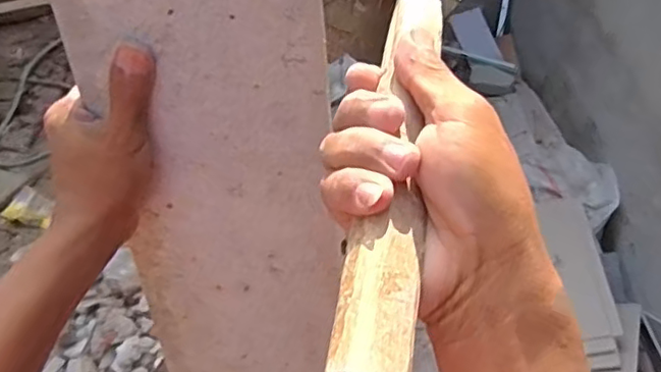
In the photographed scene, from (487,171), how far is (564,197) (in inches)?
84.01

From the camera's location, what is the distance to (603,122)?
7.359 feet

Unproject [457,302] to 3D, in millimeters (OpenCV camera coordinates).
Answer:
(51, 46, 250)

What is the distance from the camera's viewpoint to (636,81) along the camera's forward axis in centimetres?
202.0

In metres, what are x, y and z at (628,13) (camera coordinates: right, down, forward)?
(1.054, -0.607, 2.100)

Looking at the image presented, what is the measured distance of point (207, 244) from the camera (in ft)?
1.674

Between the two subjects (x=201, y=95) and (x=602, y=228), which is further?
(x=602, y=228)

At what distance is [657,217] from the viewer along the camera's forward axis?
1830mm

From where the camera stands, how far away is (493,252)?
244 millimetres

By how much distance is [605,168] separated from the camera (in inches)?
83.99

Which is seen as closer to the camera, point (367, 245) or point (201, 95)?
point (367, 245)

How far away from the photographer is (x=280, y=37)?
0.389m

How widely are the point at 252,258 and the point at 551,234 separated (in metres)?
1.714

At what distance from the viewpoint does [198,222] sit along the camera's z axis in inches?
19.60

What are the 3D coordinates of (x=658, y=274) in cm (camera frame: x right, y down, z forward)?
(97.6, 26.4, 180.7)

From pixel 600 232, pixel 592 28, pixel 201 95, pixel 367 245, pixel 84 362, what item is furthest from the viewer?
pixel 592 28

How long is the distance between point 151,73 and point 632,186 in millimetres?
1943

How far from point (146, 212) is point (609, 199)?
191.7cm

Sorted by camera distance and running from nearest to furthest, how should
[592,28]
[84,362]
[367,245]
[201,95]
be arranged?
[367,245] < [201,95] < [84,362] < [592,28]

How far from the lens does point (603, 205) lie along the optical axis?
2069 millimetres

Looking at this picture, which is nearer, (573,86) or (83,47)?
(83,47)

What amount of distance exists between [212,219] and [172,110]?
98mm

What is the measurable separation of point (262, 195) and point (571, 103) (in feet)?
7.888
